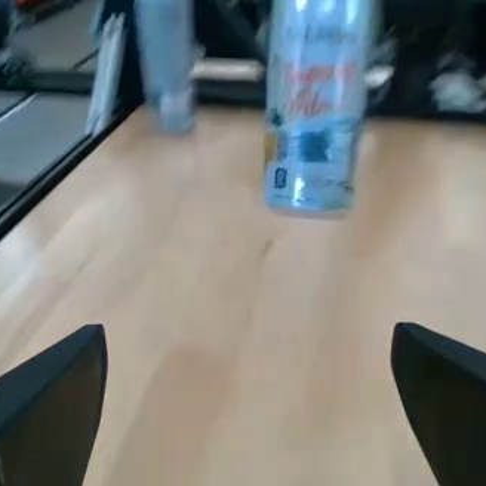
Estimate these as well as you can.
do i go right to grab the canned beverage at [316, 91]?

Yes.

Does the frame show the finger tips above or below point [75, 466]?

Above.

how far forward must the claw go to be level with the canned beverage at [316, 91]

18.7cm.

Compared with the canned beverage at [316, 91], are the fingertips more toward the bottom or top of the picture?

Bottom.

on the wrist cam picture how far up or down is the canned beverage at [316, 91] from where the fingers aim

5.3cm up.

